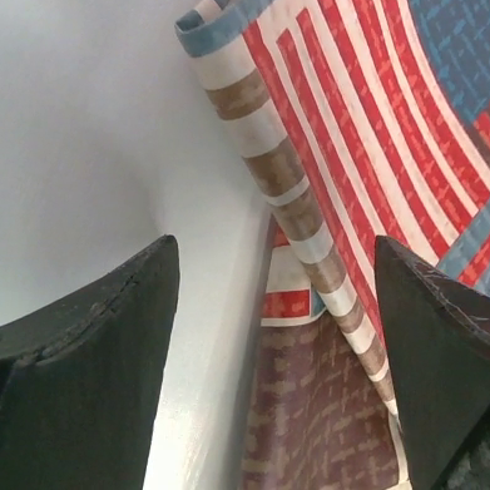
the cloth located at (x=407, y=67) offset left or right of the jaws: 5.5 cm right.
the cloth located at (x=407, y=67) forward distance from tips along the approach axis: 8.7 cm.
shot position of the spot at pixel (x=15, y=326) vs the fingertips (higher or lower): Lower.
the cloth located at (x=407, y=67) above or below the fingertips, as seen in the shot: Above.
